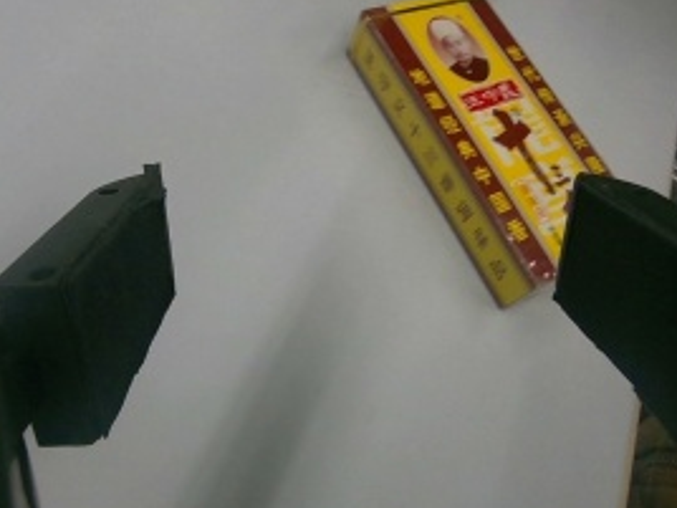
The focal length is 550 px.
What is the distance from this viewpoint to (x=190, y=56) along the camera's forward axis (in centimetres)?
20.4

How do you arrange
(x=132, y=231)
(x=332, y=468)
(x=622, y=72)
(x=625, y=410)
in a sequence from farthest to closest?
(x=622, y=72), (x=625, y=410), (x=332, y=468), (x=132, y=231)

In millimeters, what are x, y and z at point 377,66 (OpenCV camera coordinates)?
(15, -71, 207)

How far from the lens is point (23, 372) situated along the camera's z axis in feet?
0.242

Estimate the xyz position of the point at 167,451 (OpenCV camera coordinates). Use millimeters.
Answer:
(-46, 53, 147)

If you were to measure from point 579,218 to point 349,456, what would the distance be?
0.097 metres

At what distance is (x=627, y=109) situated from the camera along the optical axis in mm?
260

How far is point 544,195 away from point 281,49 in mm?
116

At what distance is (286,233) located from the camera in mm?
184

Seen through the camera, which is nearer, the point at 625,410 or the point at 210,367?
the point at 210,367

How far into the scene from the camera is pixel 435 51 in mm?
205

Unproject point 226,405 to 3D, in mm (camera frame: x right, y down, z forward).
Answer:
(-32, 43, 156)

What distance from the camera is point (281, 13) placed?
225 millimetres

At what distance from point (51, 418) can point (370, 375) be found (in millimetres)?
108

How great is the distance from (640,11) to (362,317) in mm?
250

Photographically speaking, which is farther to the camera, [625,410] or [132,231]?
[625,410]

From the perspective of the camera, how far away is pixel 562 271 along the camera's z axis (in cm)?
10.7

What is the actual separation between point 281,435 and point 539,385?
0.292ft

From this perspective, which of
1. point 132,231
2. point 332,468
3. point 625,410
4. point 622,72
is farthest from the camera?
point 622,72

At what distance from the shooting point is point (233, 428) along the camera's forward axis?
0.154 metres

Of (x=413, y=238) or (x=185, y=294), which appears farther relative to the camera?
(x=413, y=238)

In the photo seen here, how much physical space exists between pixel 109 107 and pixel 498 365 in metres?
0.159

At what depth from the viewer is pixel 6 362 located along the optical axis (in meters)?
0.069
